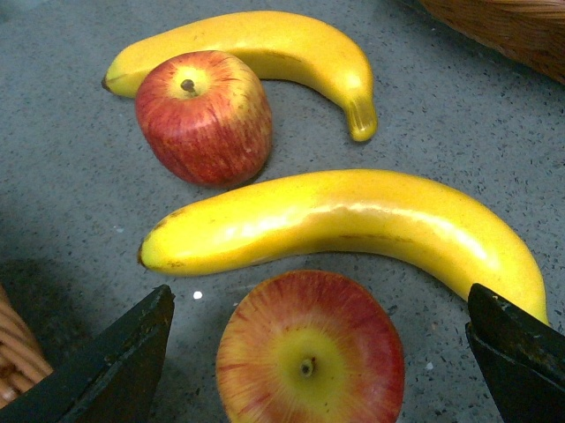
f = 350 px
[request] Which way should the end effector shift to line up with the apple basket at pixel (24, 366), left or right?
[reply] Left
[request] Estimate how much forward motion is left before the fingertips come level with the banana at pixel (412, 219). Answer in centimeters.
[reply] 6 centimeters
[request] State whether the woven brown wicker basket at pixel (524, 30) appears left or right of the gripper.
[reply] Right
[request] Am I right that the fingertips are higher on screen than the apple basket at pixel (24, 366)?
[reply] Yep
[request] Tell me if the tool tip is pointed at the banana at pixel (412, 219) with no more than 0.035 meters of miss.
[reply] Nope
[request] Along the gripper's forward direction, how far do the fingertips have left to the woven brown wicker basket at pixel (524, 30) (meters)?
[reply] 0.15 meters
